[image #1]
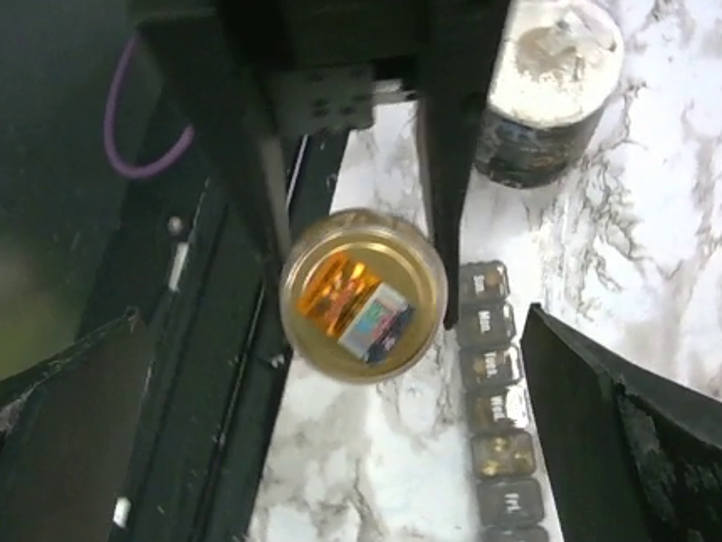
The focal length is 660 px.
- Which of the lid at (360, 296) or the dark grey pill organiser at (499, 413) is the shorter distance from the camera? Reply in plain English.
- Comparing how far the lid at (360, 296) and the dark grey pill organiser at (499, 413) are from the camera, the nearer is the lid.
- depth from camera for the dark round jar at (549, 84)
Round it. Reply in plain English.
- Along the camera's viewing axis, the dark round jar at (549, 84) is 0.40 metres out.
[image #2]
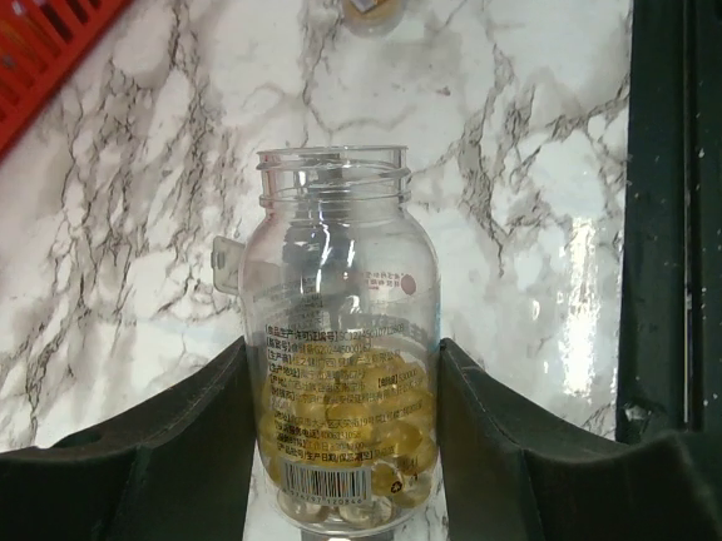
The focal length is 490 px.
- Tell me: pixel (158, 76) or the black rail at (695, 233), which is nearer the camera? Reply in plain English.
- Of the black rail at (695, 233) and pixel (158, 76), the one nearer the lens is the black rail at (695, 233).
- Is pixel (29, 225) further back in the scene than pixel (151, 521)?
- Yes
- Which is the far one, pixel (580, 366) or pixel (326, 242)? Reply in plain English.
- In this photo, of pixel (580, 366) and pixel (326, 242), the more distant one is pixel (580, 366).
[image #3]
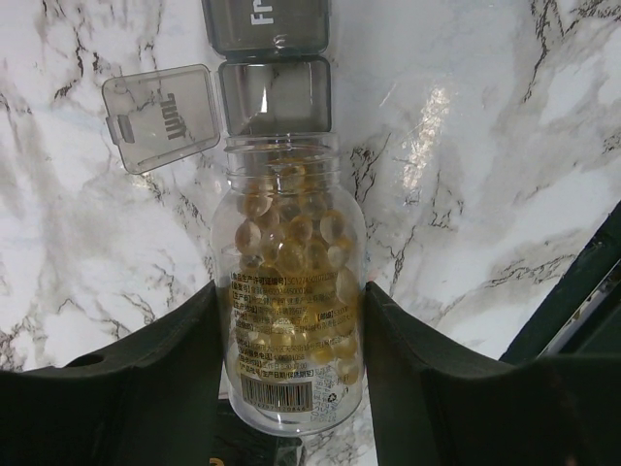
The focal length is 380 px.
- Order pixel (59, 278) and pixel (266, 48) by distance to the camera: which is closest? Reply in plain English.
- Of pixel (266, 48) and pixel (59, 278), the one nearer the lens is pixel (266, 48).
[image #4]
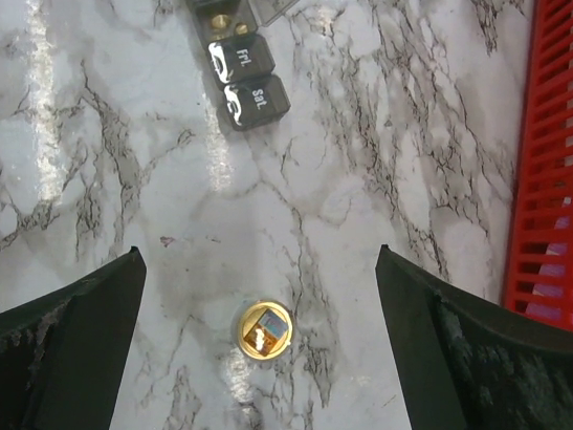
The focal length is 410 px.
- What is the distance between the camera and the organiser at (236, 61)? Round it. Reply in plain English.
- The depth of the organiser at (236, 61) is 0.26 metres.
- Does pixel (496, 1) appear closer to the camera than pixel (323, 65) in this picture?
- No
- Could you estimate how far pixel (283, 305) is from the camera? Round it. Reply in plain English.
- The camera sees pixel (283, 305) at a depth of 0.28 metres.
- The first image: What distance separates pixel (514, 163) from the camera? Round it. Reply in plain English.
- Relative to the camera, pixel (514, 163) sits at a depth of 0.45 metres.
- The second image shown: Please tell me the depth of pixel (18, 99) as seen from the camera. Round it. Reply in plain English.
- Seen from the camera, pixel (18, 99) lies at a depth of 0.33 metres.
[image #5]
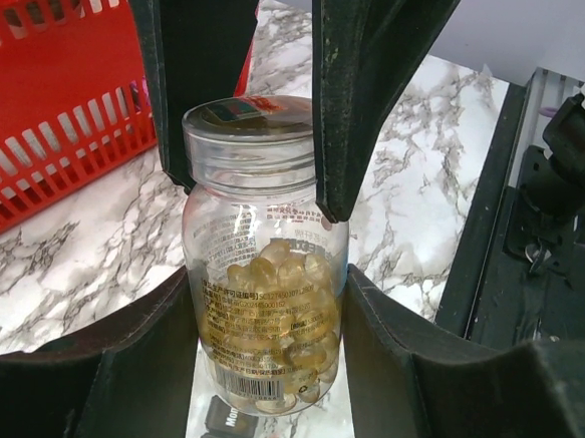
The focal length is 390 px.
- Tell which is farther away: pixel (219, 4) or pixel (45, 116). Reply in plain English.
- Depth comparison of pixel (219, 4) and pixel (45, 116): the farther is pixel (45, 116).
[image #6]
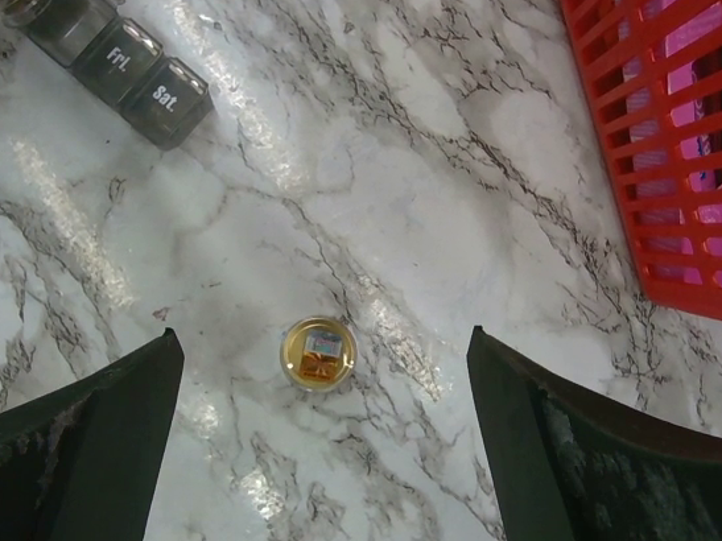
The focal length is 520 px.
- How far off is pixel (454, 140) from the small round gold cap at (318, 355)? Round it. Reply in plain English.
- From the small round gold cap at (318, 355) to pixel (454, 140) it is 0.14 metres.
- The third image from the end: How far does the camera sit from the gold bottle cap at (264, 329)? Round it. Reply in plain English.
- The distance between the camera and the gold bottle cap at (264, 329) comes out to 0.26 metres.
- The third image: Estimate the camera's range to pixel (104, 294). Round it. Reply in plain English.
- Pixel (104, 294) sits 0.22 metres from the camera.
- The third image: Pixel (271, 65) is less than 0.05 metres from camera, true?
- No
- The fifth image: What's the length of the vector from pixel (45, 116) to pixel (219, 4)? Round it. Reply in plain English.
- As the crow flies, pixel (45, 116) to pixel (219, 4) is 0.32 metres.
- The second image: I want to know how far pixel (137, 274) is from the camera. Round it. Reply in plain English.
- In camera coordinates, pixel (137, 274) has a depth of 0.29 metres.
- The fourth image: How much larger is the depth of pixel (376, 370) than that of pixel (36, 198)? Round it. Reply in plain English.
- Relative to pixel (36, 198), pixel (376, 370) is further back by 0.05 metres.
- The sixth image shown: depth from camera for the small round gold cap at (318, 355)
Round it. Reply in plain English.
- The range from the camera to the small round gold cap at (318, 355) is 0.26 metres.
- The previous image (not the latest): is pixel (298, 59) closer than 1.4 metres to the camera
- Yes
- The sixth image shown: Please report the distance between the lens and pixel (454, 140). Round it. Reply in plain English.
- The distance from the camera to pixel (454, 140) is 0.29 metres.
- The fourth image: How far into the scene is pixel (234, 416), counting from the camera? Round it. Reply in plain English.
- From where the picture was taken, pixel (234, 416) is about 0.26 metres away.
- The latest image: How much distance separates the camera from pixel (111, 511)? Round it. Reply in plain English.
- Relative to the camera, pixel (111, 511) sits at a depth of 0.10 metres.
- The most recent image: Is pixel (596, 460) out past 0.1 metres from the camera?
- No
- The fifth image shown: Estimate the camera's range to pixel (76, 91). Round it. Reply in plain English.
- Pixel (76, 91) appears at a camera distance of 0.35 metres.
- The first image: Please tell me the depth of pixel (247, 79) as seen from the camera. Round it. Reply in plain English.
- From the lens, pixel (247, 79) is about 0.19 metres away.
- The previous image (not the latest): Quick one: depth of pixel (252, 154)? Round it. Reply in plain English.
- The depth of pixel (252, 154) is 0.09 metres.
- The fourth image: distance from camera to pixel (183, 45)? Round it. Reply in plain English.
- From where the picture was taken, pixel (183, 45) is about 0.28 metres away.
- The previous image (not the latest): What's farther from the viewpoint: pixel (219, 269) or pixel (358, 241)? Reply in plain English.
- Of the two, pixel (219, 269) and pixel (358, 241), the farther is pixel (358, 241).
